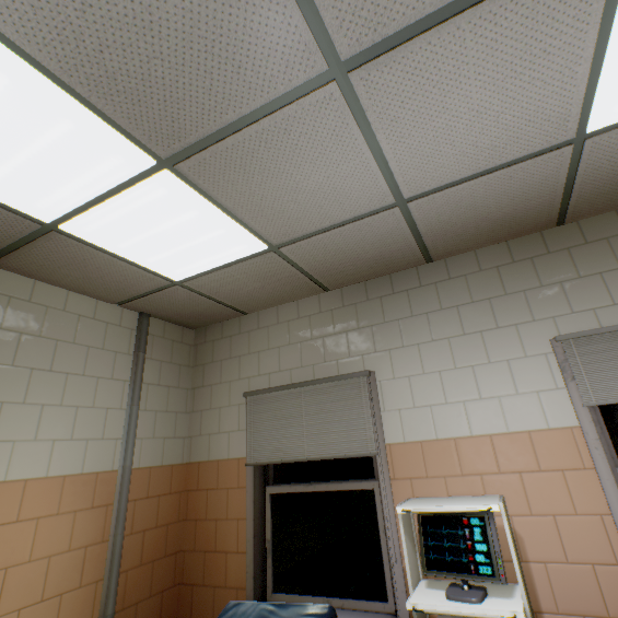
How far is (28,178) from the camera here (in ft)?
6.17

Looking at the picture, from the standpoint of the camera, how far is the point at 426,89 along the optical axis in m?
1.50

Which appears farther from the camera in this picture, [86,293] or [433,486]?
[86,293]

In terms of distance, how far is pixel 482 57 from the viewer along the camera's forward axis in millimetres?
1382

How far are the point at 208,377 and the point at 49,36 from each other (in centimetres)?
319

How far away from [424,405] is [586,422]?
1.04m

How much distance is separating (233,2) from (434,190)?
58.4 inches

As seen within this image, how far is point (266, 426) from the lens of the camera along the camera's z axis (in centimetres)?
332

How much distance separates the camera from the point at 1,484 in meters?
2.44

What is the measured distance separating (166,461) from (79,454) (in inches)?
33.7

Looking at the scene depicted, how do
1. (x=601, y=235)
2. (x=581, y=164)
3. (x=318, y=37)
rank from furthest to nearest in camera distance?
(x=601, y=235), (x=581, y=164), (x=318, y=37)

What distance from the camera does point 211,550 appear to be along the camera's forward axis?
10.8 ft

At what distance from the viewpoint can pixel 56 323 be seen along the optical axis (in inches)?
116

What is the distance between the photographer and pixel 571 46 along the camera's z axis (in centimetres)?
135

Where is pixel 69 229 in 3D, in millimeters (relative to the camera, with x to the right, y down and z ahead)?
(-1526, -516, 2298)

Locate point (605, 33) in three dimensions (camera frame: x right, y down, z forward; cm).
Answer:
(120, -112, 132)

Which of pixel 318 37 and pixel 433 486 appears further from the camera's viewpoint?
pixel 433 486

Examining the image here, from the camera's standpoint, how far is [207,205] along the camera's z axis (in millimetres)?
2154

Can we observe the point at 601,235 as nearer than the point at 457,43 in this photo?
No

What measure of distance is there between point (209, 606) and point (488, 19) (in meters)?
4.39

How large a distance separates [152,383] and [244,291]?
134 cm

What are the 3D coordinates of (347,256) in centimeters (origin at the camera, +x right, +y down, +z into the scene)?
(32, -44, 285)

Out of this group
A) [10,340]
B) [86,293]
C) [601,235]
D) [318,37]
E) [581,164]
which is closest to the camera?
[318,37]
